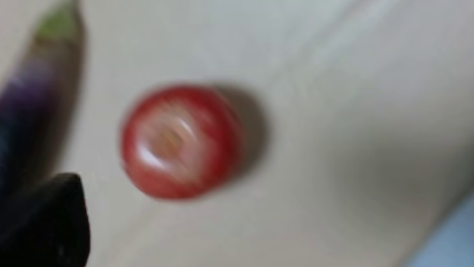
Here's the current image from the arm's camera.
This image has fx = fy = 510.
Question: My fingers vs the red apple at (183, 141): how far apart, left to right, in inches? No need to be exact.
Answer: Roughly 2 in to the left for the red apple at (183, 141).

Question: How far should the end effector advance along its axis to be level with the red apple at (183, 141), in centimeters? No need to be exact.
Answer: Around 15 cm to go.

